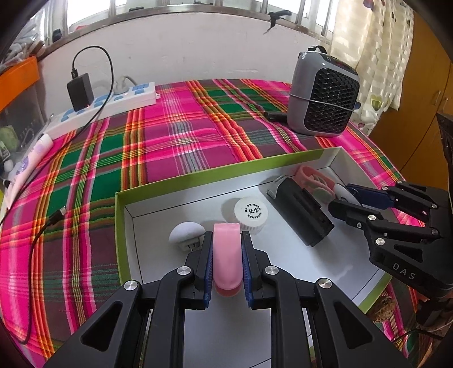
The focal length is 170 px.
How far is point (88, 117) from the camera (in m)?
0.215
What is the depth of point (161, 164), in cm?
17.3
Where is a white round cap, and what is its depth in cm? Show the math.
Location: (250, 211)
Edge pixels: (234, 209), (266, 220)
Apparent size = √((266 − 234)² + (220 − 209)²) = 34 px
True size ≈ 2.5 cm
Depth = focal length × true size / apparent size = 170 × 2.5 / 34 = 12.5 cm
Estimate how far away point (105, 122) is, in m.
0.227
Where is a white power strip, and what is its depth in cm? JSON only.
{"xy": [139, 96], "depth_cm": 24.0}
